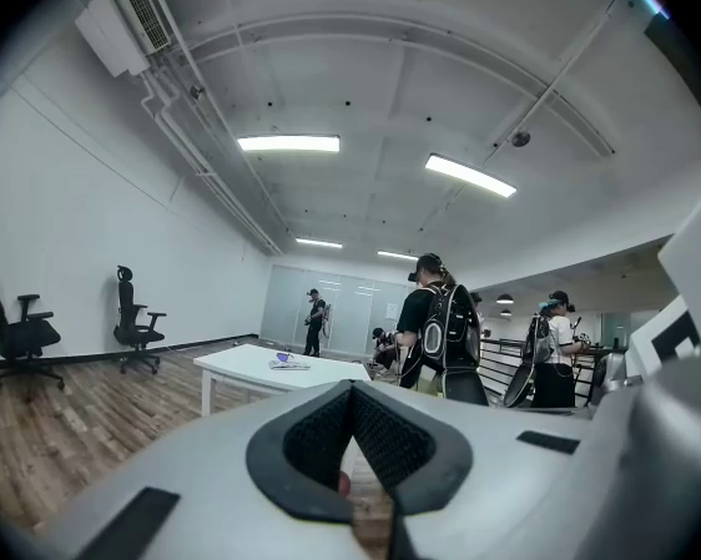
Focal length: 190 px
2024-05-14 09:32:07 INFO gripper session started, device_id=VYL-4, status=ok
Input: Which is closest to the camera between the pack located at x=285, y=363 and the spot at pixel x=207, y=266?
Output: The pack located at x=285, y=363
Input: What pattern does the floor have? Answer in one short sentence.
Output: The floor has a wood-plank pattern in mixed brown and greyish tones.
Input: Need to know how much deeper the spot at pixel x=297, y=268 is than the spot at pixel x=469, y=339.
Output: ~4.76 metres
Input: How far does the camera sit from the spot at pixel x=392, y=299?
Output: ~5.57 metres
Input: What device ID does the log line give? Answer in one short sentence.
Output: The device ID in the log line is VYL-4.
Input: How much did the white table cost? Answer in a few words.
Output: Can't tell from the photo.
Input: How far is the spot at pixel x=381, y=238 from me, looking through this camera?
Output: ~5.63 metres
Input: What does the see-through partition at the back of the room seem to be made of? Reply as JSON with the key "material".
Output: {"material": "glass"}
